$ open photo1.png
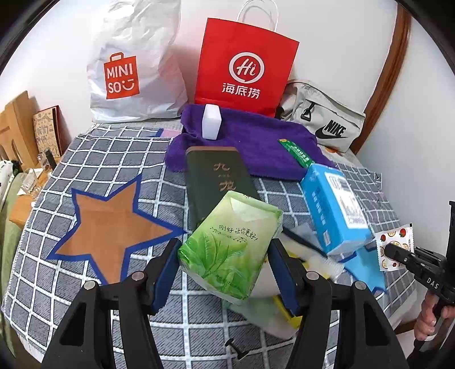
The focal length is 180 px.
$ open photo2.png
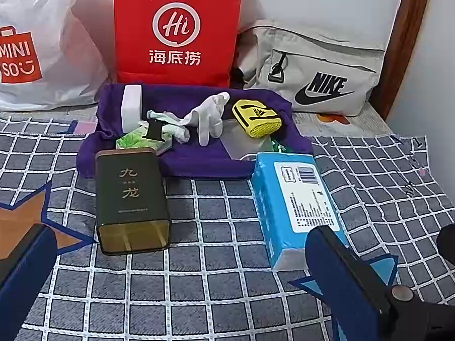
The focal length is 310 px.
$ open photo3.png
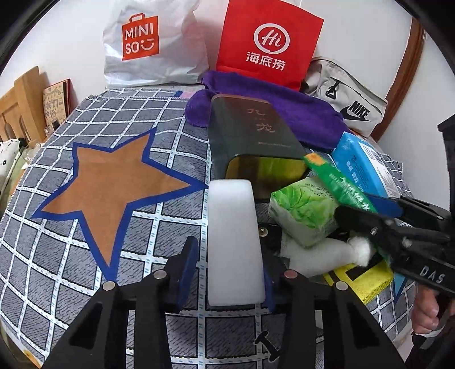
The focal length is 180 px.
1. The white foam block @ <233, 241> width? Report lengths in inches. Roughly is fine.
1
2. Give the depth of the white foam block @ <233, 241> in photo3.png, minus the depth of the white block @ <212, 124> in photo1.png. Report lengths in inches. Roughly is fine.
-9
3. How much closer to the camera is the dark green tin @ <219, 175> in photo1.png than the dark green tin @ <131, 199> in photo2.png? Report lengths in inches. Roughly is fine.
5
